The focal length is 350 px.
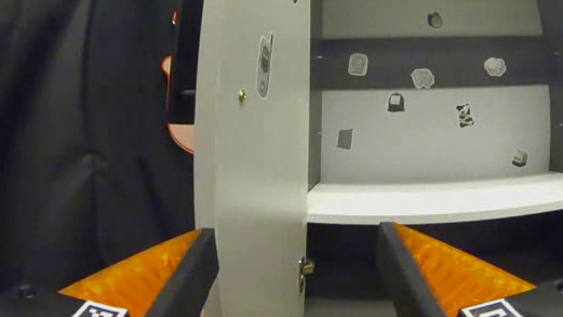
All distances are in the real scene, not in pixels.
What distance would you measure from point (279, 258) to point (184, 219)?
88.3 centimetres

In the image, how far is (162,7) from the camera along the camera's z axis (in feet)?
3.33

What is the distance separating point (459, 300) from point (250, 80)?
212 millimetres

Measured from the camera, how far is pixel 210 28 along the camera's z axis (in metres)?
0.19

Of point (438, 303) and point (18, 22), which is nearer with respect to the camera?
point (438, 303)

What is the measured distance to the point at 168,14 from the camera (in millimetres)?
1016

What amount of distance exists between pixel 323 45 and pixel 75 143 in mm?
801

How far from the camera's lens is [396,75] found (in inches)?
28.16

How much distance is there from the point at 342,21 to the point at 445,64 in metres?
0.27

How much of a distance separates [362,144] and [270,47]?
51.6cm

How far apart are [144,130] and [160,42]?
340 millimetres

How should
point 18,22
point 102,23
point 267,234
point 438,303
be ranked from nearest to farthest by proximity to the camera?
point 438,303, point 267,234, point 18,22, point 102,23

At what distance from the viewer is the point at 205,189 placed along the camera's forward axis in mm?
209

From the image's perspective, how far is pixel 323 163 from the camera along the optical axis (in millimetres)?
789

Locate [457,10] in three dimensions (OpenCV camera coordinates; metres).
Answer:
(0.411, -0.365, 0.651)

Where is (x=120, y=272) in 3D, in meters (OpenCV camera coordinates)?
(-0.061, 0.054, 0.119)

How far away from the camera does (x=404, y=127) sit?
736 millimetres

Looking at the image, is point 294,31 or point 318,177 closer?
point 294,31

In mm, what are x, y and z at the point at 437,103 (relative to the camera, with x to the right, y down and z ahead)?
(348, -126, 710)

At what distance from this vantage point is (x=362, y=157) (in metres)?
0.77

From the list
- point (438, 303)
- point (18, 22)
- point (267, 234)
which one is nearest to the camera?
point (438, 303)

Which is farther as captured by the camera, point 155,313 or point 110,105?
point 110,105

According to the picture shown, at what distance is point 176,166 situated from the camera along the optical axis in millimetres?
1126
